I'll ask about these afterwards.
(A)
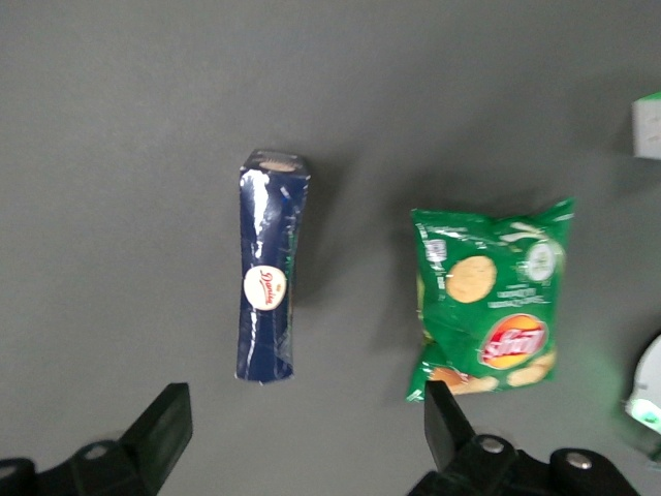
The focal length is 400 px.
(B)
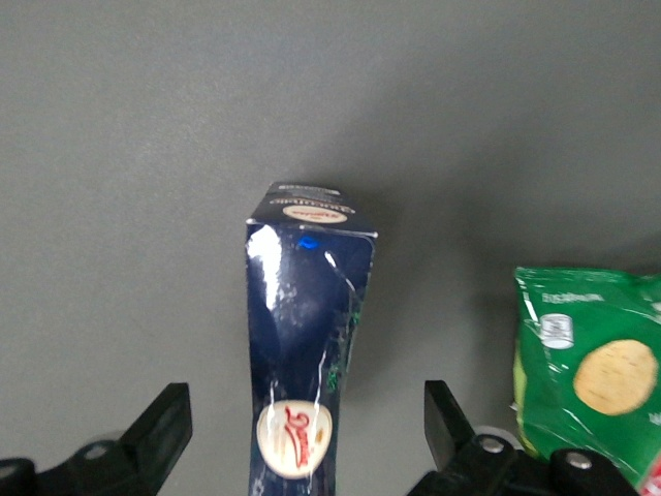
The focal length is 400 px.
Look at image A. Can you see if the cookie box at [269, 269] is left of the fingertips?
Yes.
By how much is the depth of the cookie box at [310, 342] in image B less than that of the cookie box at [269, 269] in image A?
5.5 in.
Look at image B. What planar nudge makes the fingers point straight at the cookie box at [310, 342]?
Right 0.2 in, up 1.3 in.
